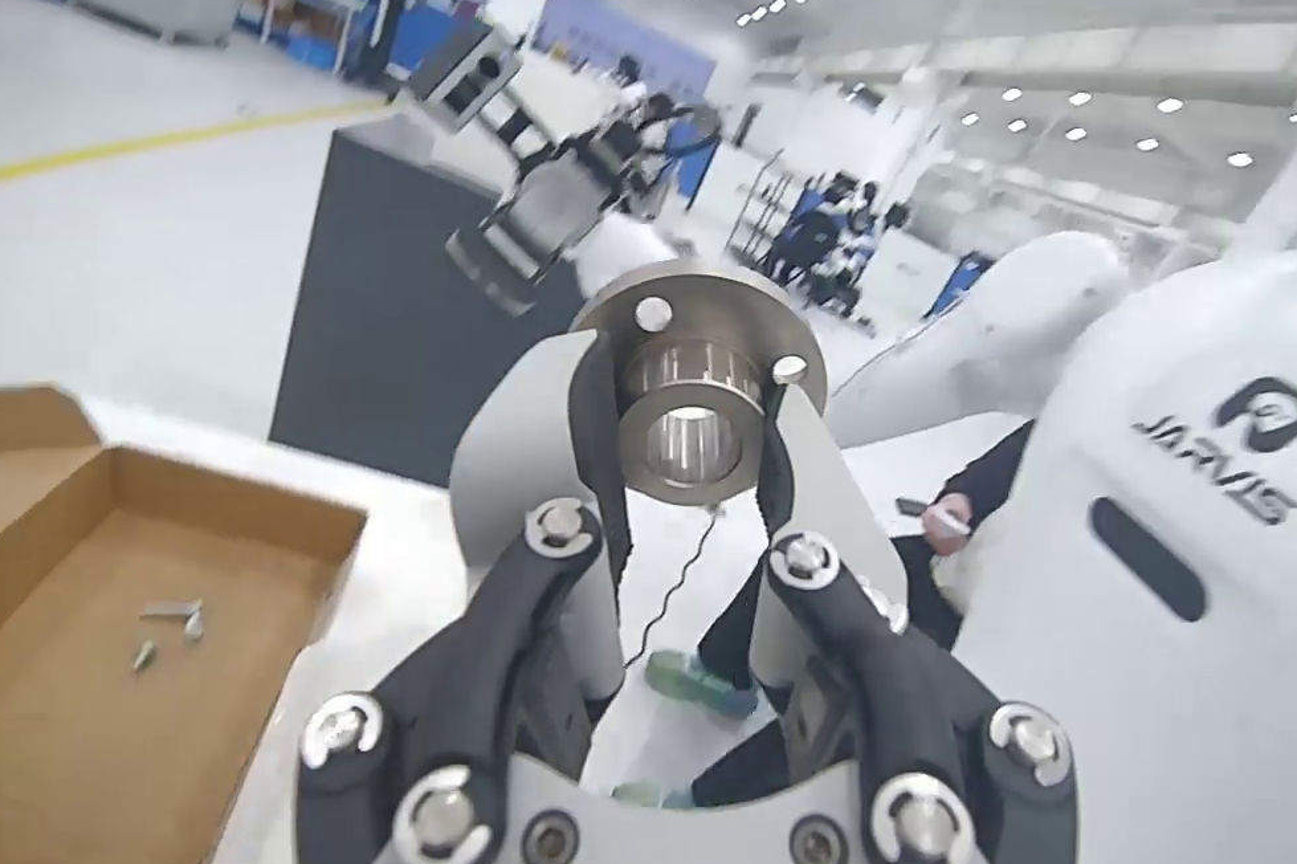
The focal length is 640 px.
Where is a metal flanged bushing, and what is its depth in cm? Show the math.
Location: (701, 342)
Endpoints: (670, 263), (748, 488)
Apparent size = sqrt((748 - 670)**2 + (488 - 263)**2) = 238 px
Real size ~ 4.9 cm
Distance = focal length * real size / apparent size = 640 * 4.9 / 238 = 13.2 cm
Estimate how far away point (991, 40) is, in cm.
701.3
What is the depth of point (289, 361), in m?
1.259
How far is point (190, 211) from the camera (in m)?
2.671
